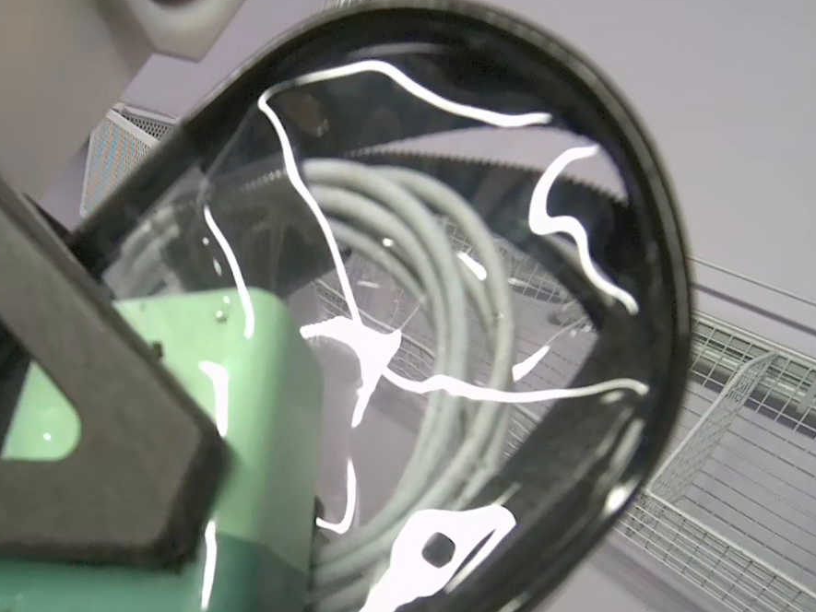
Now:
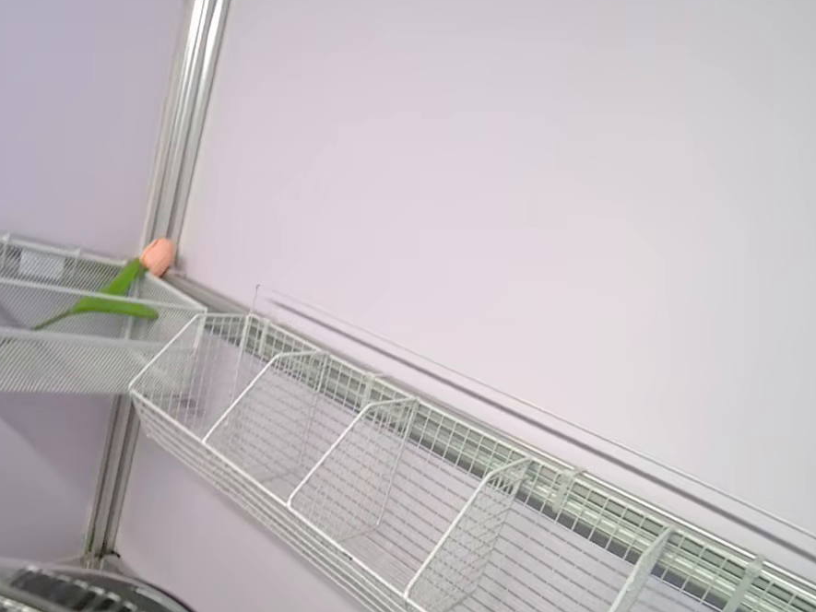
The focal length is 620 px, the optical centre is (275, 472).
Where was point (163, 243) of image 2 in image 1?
hidden
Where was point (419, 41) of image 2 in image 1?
out of view
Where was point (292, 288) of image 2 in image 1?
hidden
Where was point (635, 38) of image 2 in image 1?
out of view
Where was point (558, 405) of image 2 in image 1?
[814, 294]
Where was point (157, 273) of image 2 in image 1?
hidden
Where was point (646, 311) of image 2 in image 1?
out of view
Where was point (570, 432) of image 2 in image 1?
out of view
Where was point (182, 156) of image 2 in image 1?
hidden
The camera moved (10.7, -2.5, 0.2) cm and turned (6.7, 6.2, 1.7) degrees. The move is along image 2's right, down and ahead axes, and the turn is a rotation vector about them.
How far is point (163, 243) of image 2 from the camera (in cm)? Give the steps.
Match in image 1: hidden, so can't triangulate
Depth by eye ≈ 77.0 cm
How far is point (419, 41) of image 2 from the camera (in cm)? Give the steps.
Match in image 1: out of view, so can't triangulate
Depth by eye ≈ 55.1 cm
